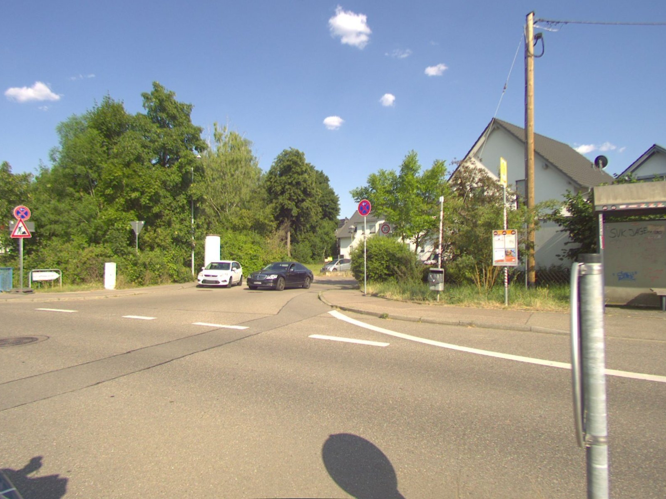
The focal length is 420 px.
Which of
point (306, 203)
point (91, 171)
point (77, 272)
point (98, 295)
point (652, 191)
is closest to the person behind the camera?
point (652, 191)

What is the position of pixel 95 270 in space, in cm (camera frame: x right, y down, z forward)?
(-1077, 95, 1811)

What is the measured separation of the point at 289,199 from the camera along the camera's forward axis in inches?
2683

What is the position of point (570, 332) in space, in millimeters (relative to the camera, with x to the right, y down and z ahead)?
(4036, 1386, 7409)

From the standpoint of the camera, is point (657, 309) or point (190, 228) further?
point (190, 228)

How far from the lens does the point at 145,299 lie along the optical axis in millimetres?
15496

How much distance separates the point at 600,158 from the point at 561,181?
8.87 m

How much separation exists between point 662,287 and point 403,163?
46.5 ft

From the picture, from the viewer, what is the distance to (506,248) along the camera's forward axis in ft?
33.2

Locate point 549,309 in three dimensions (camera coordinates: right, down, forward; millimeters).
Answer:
(4710, 1278, 9473)

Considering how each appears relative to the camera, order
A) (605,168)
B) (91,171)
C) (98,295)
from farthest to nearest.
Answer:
(605,168), (91,171), (98,295)

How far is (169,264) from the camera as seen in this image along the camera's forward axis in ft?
77.0

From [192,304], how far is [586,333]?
423 inches

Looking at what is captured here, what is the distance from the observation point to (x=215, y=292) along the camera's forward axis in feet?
65.1

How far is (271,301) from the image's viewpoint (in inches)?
572

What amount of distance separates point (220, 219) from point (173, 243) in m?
21.6

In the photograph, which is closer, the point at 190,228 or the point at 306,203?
the point at 190,228

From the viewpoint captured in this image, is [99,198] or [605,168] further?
[605,168]

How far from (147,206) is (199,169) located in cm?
697

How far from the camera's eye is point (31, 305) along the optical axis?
12767mm

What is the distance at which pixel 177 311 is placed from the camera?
1082 centimetres

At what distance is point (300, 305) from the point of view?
13020 millimetres

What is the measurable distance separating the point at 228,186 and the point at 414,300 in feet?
98.4
